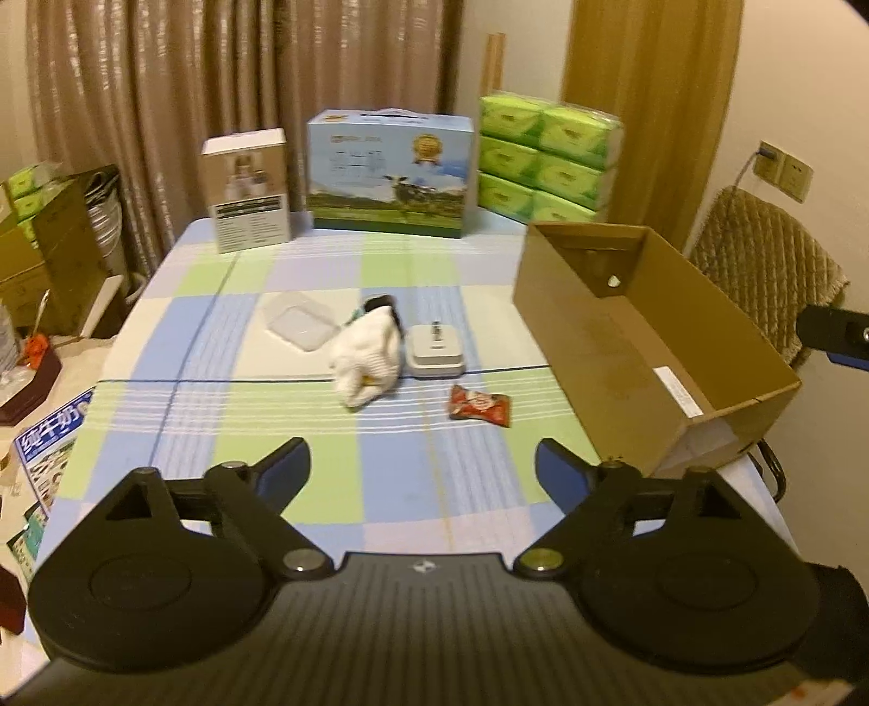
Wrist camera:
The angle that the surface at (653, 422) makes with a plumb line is 3°.
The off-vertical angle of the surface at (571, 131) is 5°.
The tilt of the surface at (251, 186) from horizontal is 90°.
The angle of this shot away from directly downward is 47°.
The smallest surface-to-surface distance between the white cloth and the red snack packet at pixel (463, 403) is 5.9 cm.
